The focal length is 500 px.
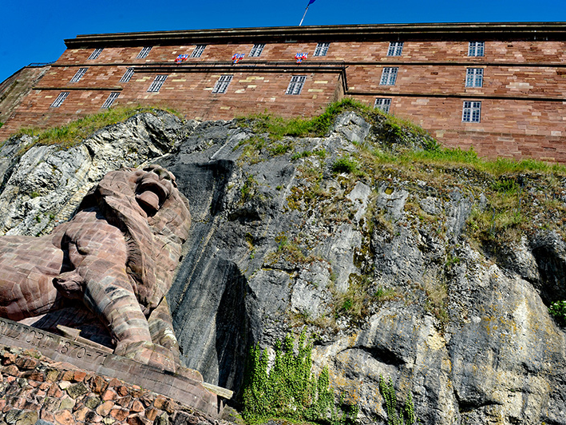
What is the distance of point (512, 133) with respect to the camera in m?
19.3

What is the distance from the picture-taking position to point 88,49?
1174 inches

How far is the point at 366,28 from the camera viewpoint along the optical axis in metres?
25.1

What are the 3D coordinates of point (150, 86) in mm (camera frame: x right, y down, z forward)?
(-5865, -5569, 22355)

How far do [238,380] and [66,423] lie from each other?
4020 millimetres

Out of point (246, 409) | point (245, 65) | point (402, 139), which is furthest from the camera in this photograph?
point (245, 65)

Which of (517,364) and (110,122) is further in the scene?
(110,122)

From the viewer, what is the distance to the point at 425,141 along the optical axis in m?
18.8

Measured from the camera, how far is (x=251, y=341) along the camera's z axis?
33.6 feet

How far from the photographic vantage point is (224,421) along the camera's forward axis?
7888 millimetres

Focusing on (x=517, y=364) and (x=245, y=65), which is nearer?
(x=517, y=364)

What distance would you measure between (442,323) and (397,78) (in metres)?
15.2

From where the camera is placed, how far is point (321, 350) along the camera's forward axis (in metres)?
10.2

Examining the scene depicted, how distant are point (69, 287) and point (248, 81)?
559 inches

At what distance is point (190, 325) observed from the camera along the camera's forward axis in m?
11.4

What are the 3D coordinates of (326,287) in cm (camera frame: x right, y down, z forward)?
(100, 170, 1137)

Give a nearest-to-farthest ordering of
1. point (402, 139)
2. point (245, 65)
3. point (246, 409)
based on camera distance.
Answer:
point (246, 409), point (402, 139), point (245, 65)

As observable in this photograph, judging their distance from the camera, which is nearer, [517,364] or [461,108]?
[517,364]

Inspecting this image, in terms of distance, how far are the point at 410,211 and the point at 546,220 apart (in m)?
3.34

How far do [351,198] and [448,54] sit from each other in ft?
42.9

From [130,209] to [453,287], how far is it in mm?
7502

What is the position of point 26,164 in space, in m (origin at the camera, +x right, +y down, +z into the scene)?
(-8.30, -1.57, 16.46)

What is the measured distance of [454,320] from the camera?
1069cm
